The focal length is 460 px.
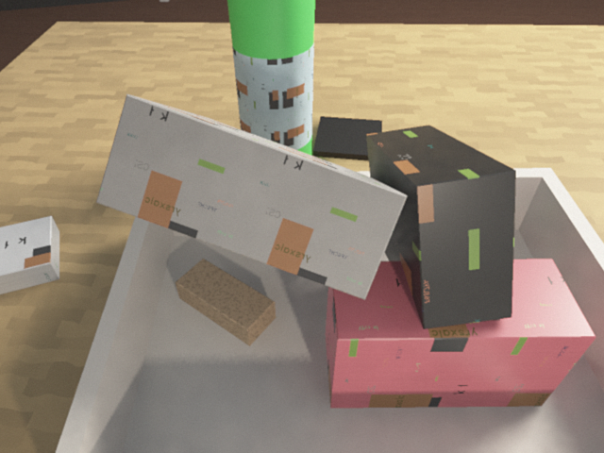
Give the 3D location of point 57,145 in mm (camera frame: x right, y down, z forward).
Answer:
(-338, -111, 630)

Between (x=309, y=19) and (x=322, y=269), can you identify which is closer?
(x=322, y=269)

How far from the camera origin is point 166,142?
0.25 metres

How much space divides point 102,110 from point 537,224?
2.001 feet

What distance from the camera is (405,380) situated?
1.096 feet

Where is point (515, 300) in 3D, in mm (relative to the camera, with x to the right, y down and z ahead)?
(145, 50, 319)

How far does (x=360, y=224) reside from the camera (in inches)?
10.05

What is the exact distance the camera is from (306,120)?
0.54m

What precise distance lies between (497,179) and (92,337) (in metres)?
0.35

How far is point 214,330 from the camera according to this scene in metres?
0.41

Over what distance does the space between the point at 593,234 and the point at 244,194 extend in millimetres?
316

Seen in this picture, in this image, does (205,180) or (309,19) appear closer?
(205,180)

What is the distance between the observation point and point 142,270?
0.39m

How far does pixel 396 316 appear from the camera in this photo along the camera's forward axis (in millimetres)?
309

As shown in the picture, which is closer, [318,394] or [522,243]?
[318,394]

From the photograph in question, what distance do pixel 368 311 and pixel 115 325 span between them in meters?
0.18

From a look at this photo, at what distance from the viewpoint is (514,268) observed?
340 millimetres
